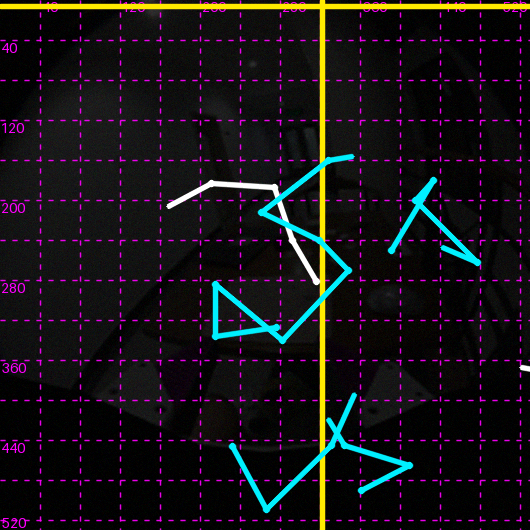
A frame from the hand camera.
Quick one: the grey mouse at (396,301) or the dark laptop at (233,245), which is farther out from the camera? dark laptop
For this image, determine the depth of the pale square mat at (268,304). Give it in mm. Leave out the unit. 455
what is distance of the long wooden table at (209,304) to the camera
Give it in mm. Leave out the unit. 502
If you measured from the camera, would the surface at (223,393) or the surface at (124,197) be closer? surface at (223,393)
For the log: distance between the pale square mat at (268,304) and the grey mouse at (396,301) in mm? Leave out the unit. 271
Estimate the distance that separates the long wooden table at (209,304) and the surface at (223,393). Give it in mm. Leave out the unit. 865
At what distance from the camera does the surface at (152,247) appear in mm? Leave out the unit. 2059
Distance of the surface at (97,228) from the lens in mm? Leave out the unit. 1357
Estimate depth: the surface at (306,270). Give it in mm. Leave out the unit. 538
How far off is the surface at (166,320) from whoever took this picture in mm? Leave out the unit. 473
